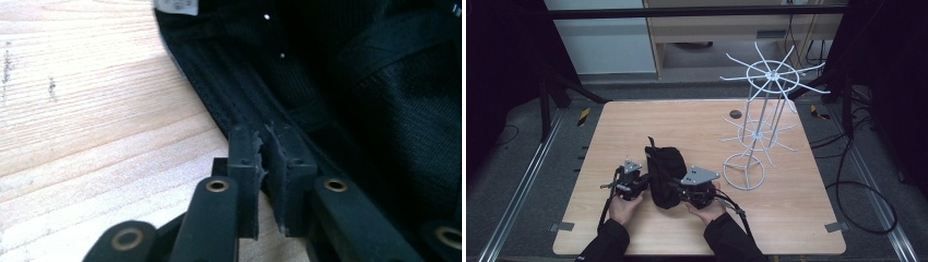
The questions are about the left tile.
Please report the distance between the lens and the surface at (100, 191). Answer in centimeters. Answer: 11 centimeters
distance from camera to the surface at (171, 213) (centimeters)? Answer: 11 centimeters
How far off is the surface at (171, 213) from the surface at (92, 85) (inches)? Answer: 3 inches
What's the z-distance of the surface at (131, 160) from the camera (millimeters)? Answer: 115 millimeters
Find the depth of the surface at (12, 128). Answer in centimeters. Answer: 12 centimeters
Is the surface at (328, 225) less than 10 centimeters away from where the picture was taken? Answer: yes
